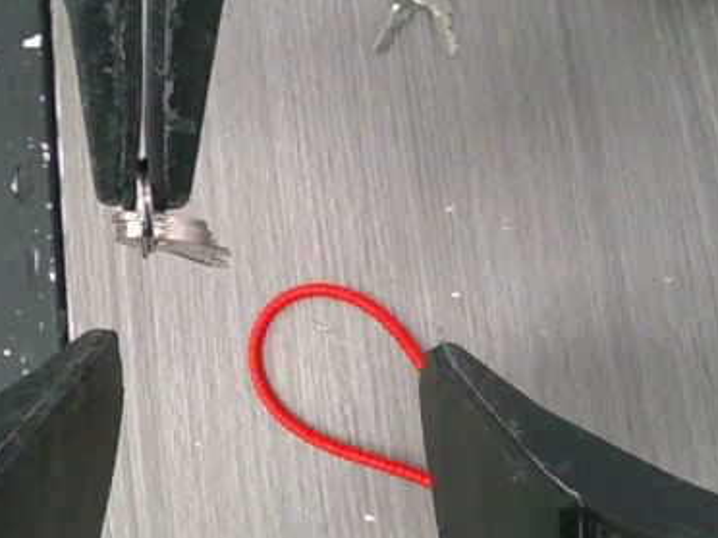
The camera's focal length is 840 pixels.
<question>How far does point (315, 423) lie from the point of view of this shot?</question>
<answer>Around 342 mm</answer>
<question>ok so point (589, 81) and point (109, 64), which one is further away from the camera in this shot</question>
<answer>Point (589, 81)</answer>
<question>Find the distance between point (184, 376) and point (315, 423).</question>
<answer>Around 61 mm</answer>
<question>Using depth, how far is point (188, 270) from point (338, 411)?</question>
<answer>Around 90 mm</answer>
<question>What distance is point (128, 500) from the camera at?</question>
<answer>Around 355 mm</answer>
